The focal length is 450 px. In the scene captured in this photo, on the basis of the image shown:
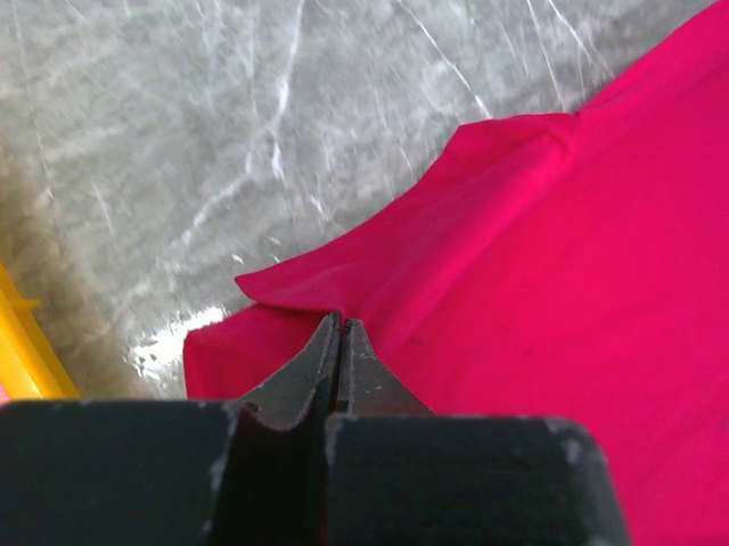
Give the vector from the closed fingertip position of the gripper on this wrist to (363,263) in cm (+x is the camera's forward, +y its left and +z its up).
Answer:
(10.5, -0.7, 2.5)

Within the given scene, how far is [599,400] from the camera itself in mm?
295

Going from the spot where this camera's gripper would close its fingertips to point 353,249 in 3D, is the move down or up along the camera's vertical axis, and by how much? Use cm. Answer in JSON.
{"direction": "up", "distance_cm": 3.3}

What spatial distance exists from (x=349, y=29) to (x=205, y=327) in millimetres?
200

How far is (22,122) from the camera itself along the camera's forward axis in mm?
228

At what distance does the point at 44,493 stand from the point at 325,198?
9.47 inches

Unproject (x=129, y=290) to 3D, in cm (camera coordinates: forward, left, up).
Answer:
(23.4, 12.3, -0.8)

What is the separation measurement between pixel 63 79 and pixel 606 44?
0.354 metres

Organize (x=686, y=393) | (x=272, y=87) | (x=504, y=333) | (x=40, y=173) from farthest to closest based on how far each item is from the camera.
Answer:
(x=686, y=393)
(x=504, y=333)
(x=272, y=87)
(x=40, y=173)

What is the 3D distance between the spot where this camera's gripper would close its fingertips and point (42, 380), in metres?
0.123

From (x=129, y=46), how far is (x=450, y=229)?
20.7 centimetres

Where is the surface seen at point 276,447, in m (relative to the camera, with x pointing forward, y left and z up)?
(0.043, 0.008, -0.017)

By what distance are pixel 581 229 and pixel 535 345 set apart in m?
0.086

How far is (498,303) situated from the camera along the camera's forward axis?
0.284 meters

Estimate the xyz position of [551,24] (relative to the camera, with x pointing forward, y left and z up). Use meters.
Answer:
(0.312, -0.134, 0.178)

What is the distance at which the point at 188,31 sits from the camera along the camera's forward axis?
251 millimetres

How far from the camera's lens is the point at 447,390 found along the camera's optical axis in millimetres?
271

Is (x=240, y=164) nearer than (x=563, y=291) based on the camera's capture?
Yes

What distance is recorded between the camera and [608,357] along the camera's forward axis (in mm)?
300

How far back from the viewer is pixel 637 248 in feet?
1.013

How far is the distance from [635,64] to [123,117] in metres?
0.337

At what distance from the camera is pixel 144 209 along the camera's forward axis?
23.9 cm

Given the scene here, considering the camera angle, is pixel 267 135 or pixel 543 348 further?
pixel 543 348

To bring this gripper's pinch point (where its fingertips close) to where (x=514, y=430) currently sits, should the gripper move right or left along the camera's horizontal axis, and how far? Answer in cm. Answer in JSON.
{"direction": "right", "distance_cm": 1.7}

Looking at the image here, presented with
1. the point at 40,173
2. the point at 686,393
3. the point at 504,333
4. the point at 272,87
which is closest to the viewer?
the point at 40,173

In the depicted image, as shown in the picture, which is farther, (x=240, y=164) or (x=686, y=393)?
(x=686, y=393)

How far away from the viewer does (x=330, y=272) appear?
0.247 metres
